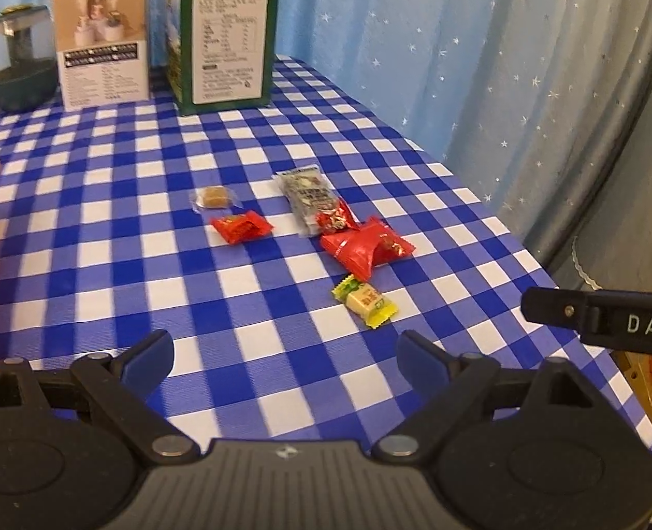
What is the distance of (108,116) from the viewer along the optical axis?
1.413 ft

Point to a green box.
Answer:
(223,32)

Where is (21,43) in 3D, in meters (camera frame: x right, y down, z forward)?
(-0.448, -0.329, 0.369)

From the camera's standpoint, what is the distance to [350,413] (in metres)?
0.229

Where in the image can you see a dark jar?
(22, 58)

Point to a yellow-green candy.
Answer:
[365,301]

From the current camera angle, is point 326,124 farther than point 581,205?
No

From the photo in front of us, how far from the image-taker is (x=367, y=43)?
0.756 metres

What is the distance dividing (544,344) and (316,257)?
8.36 inches

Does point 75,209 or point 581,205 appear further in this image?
point 581,205

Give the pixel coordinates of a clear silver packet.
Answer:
(308, 192)

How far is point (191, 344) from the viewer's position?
24.2 centimetres

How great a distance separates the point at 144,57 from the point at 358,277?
424 millimetres

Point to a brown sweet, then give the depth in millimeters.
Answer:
[214, 197], 332 millimeters

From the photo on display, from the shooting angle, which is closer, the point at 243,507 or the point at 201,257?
the point at 243,507

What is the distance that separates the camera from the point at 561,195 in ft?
3.551

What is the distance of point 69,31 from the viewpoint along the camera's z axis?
36.0 centimetres

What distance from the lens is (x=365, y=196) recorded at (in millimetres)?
392

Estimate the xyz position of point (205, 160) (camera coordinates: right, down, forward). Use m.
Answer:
(-0.126, -0.109, 0.383)

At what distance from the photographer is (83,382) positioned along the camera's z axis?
0.072 metres

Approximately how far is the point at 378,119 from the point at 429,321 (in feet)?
1.083

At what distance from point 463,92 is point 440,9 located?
0.253m

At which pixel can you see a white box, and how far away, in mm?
(102, 48), 398 mm
